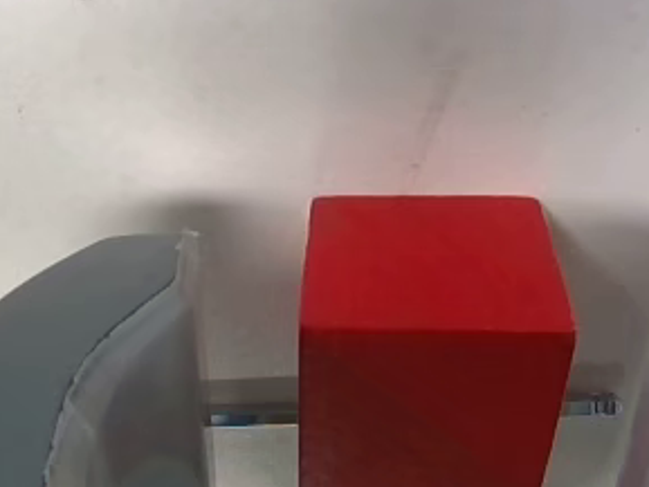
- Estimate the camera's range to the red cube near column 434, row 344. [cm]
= 12.8
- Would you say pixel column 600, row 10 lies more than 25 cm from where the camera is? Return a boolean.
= False
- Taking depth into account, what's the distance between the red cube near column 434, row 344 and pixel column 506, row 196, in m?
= 0.042
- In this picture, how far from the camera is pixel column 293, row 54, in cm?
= 14.8
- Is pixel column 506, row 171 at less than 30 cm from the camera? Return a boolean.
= True
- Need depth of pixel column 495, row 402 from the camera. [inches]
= 5.2
